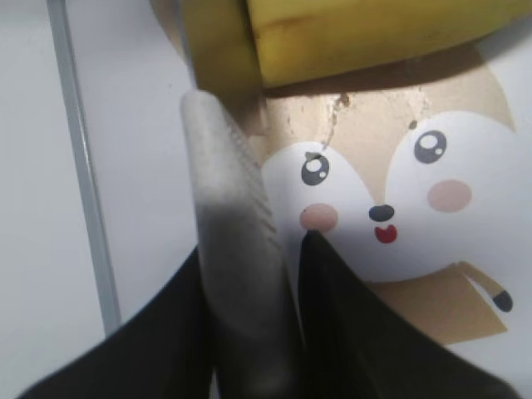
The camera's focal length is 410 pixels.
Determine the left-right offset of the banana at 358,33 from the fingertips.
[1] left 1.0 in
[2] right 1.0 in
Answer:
[2]
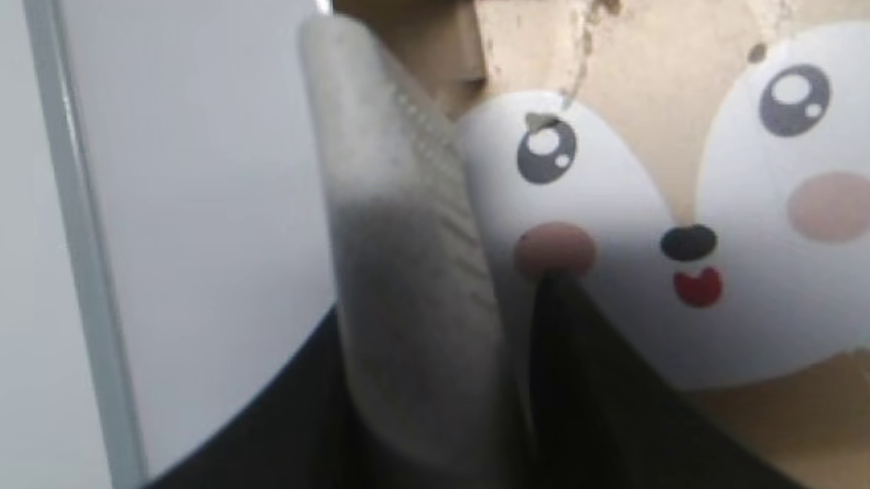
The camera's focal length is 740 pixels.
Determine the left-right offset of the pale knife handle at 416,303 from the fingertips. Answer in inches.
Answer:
Left 0.2 in
